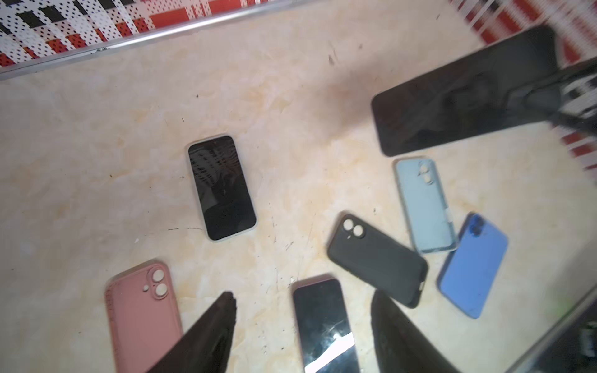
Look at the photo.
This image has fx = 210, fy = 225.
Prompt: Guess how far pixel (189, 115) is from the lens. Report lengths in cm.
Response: 35.4 cm

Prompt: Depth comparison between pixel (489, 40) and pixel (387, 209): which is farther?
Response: pixel (489, 40)

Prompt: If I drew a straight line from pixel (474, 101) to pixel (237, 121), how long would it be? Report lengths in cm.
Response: 32.1 cm

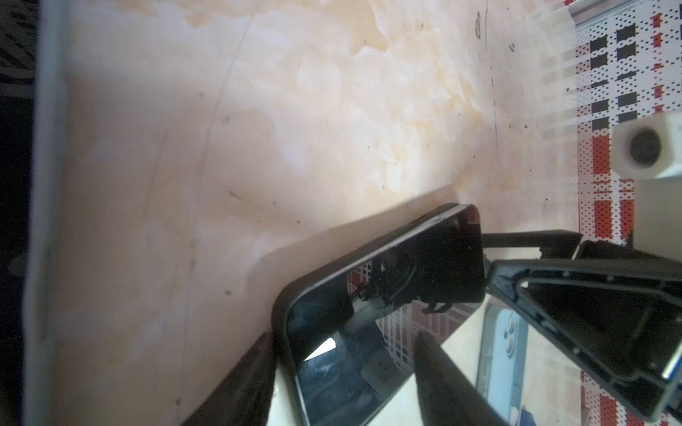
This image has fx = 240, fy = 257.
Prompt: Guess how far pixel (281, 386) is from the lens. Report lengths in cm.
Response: 10.1 cm

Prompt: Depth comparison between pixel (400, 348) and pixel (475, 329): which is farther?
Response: pixel (475, 329)

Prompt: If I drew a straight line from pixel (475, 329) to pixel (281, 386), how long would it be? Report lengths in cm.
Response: 17.0 cm

